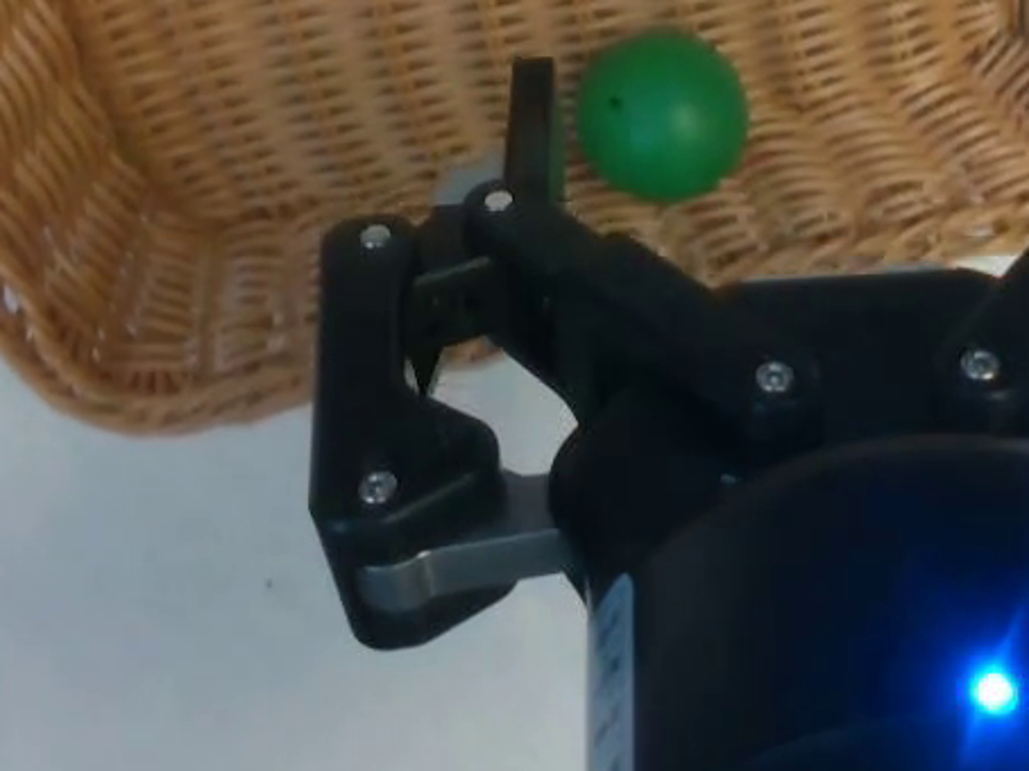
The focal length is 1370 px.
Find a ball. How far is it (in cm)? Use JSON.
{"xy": [662, 114], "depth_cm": 34.3}
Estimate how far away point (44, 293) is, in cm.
33.8
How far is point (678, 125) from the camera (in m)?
0.344
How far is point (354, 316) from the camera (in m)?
0.163
